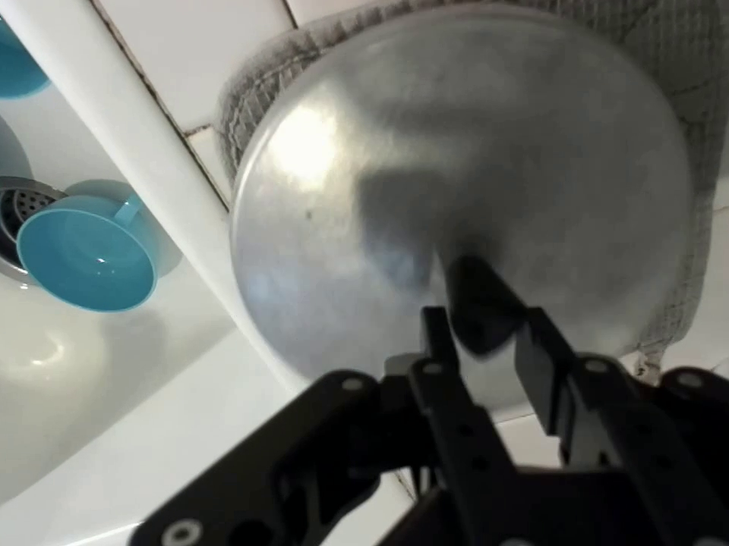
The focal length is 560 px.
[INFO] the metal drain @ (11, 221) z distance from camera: 45.1 cm
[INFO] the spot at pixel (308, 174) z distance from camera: 17.2 cm
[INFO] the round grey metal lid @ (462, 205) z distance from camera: 17.8 cm
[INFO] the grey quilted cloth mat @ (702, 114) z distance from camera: 19.6 cm
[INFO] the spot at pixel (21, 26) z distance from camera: 18.6 cm
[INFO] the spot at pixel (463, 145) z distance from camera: 16.8 cm
